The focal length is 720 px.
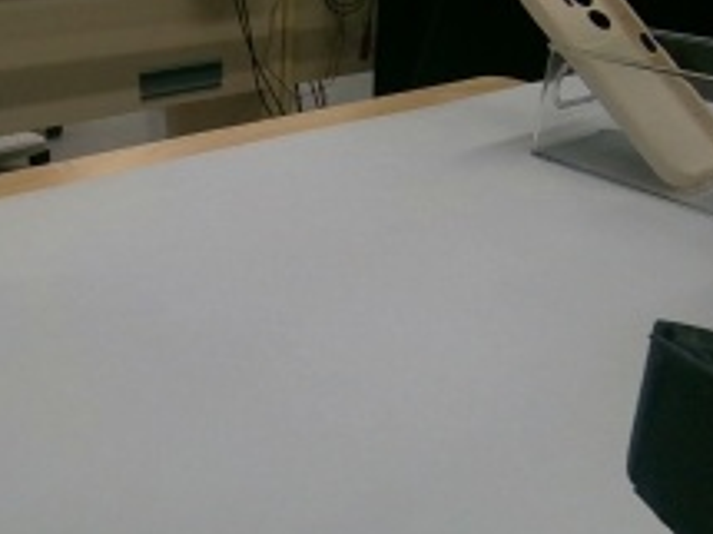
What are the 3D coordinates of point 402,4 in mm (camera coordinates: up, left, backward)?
(559, -90, -1615)

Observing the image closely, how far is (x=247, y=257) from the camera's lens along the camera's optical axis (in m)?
0.364

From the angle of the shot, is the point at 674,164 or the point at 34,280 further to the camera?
the point at 674,164

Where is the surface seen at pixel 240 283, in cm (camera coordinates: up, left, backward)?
(-0.8, 5.5, -33.8)

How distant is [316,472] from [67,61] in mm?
1404

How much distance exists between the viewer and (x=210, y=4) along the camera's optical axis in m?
1.576

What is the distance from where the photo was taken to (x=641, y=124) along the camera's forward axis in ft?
1.577

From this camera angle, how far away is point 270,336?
300 mm

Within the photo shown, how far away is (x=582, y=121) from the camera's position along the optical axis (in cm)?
53.3

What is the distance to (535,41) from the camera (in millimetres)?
1494

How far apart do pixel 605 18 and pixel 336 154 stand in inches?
9.17

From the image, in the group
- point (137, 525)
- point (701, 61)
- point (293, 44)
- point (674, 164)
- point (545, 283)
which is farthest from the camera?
point (293, 44)

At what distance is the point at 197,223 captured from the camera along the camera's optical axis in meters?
0.394

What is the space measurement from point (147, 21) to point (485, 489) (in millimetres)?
1472

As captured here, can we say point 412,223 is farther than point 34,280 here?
Yes

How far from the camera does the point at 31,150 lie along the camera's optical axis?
6.224 feet

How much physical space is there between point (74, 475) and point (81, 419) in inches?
1.14

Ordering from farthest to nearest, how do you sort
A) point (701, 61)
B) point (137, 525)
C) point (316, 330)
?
point (701, 61)
point (316, 330)
point (137, 525)

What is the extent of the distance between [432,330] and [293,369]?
0.068 metres

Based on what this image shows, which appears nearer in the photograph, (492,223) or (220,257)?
(220,257)

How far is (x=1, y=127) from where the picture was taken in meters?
1.384

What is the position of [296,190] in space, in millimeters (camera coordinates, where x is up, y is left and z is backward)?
(46, 38, -445)

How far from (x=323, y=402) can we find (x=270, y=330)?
5.3 cm
